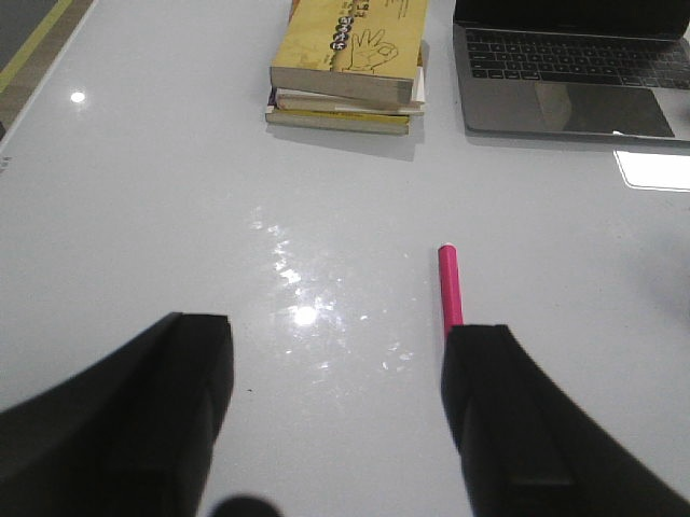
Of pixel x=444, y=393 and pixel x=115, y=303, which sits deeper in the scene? Pixel x=115, y=303
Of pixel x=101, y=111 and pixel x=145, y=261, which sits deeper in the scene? Pixel x=101, y=111
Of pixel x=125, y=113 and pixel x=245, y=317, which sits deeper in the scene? Pixel x=125, y=113
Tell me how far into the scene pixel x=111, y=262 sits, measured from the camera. 0.45 meters
